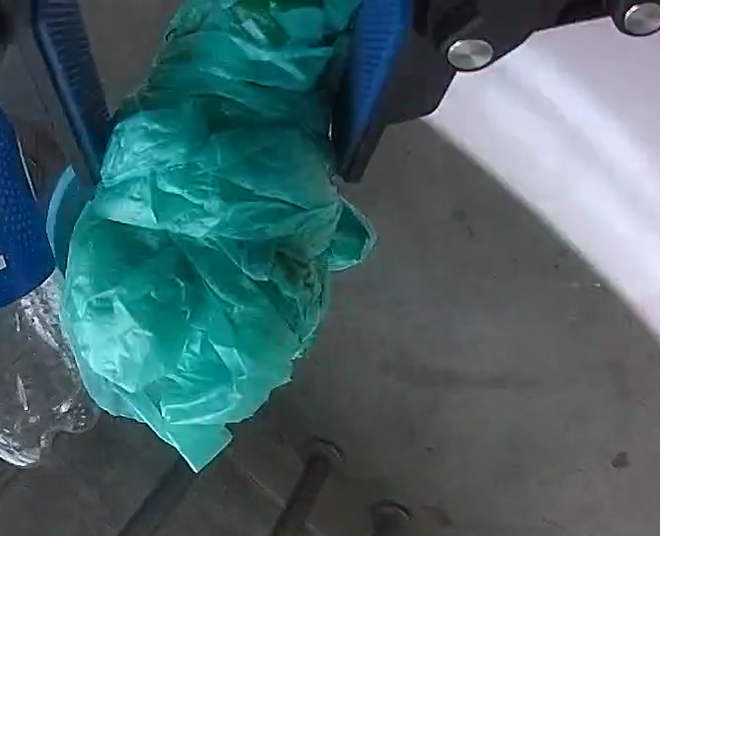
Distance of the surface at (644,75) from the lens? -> The camera depth at the surface at (644,75) is 13.8 cm.
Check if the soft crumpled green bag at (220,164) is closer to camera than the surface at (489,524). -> Yes.
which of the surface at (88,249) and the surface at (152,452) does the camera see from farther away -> Of the surface at (88,249) and the surface at (152,452), the camera is farther from the surface at (152,452).
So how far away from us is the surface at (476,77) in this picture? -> The surface at (476,77) appears at a camera distance of 15.3 cm.
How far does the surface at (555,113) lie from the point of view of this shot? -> The distance from the camera to the surface at (555,113) is 15.0 cm.
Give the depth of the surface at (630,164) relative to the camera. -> Seen from the camera, the surface at (630,164) lies at a depth of 14.9 cm.
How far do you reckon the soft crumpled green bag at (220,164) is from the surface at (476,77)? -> As the crow flies, the soft crumpled green bag at (220,164) to the surface at (476,77) is 8.7 cm.
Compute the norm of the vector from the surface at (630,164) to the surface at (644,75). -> Going straight from the surface at (630,164) to the surface at (644,75) covers 2.5 cm.
